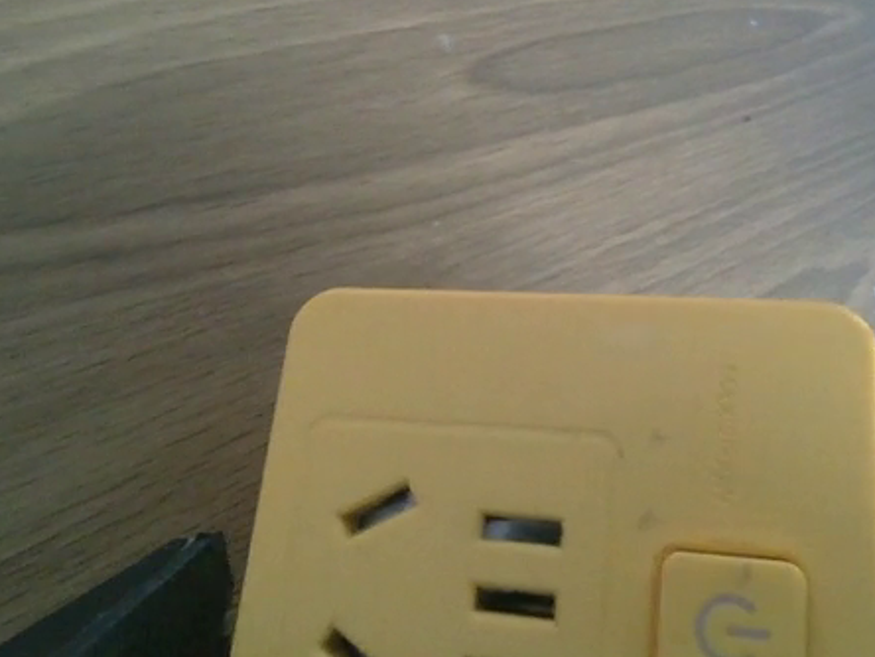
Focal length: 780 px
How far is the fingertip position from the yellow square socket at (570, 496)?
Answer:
3.0 cm.
